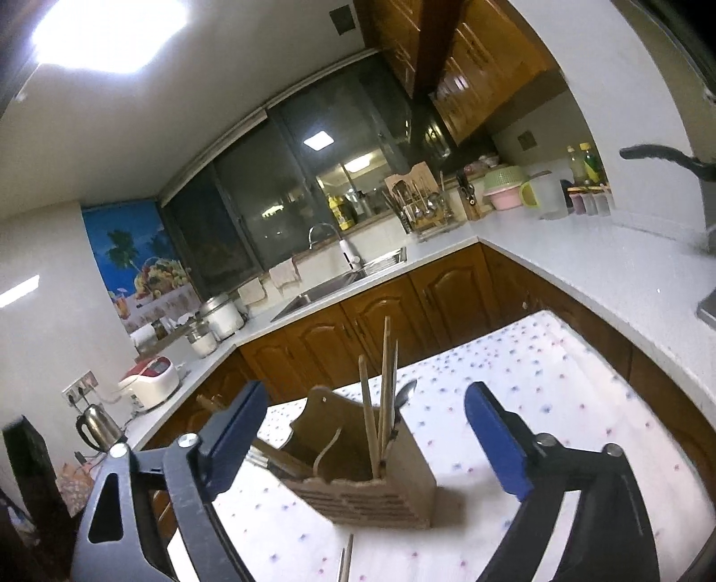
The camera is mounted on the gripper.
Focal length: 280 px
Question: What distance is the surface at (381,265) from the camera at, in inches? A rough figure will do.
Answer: 59

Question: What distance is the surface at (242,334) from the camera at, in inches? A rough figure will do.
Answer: 62

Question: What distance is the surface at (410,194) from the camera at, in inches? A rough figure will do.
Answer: 54

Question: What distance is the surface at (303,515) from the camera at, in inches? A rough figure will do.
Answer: 12

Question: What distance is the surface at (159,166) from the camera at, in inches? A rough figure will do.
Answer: 58

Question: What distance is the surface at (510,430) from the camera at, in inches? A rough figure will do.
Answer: 3

